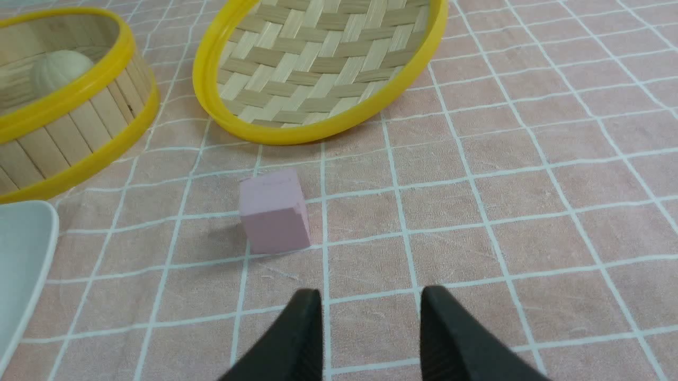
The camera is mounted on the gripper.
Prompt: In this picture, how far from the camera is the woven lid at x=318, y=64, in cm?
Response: 41.2

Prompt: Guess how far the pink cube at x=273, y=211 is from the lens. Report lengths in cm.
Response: 26.4

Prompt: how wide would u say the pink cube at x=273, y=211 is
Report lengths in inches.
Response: 1.4

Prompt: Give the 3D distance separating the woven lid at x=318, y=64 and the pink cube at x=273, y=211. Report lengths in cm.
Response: 19.3

